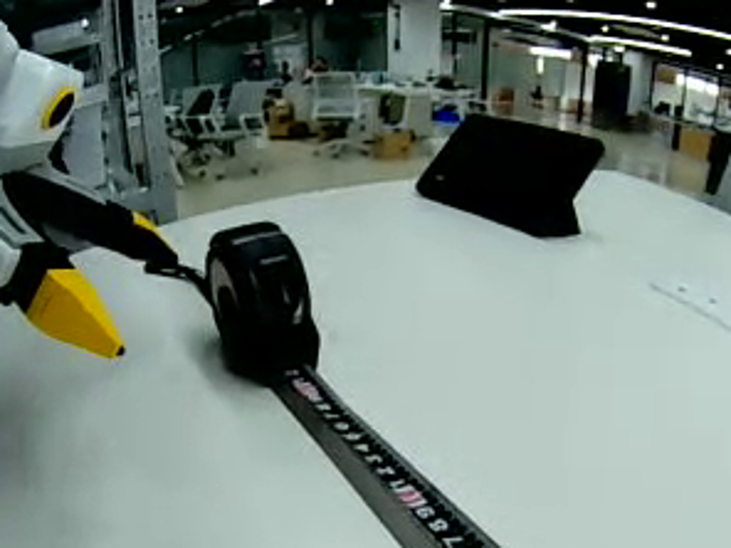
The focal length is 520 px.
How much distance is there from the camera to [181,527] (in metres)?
0.20

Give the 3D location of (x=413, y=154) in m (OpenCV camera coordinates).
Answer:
(0.395, -1.030, 4.363)

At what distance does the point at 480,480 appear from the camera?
23.0cm

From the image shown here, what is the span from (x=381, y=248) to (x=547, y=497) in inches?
12.63

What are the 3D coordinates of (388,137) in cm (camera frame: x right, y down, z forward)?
(19.1, -117.7, 434.9)

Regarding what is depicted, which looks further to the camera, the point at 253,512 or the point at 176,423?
the point at 176,423

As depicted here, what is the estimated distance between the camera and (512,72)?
5.42 meters

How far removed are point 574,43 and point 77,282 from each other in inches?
256.73

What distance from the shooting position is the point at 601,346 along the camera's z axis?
0.35 metres

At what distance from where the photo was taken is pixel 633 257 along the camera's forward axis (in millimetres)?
531

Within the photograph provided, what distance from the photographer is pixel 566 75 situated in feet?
17.58

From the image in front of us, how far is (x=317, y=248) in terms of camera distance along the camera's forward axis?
0.50 m

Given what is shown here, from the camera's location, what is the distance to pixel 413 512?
200mm

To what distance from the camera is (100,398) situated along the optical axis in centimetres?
28.7

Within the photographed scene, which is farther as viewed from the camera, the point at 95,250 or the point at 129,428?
the point at 95,250

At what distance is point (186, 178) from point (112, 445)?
13.002ft

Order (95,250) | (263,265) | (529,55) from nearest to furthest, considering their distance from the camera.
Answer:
1. (263,265)
2. (95,250)
3. (529,55)

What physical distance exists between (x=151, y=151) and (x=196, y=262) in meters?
0.61

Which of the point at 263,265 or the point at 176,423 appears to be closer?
the point at 176,423

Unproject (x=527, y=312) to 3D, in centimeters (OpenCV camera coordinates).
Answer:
(12.4, 2.6, 39.1)

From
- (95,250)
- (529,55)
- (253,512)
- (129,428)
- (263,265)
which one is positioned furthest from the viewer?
(529,55)

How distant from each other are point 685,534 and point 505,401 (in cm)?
12.7

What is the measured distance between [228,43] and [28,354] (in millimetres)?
5957
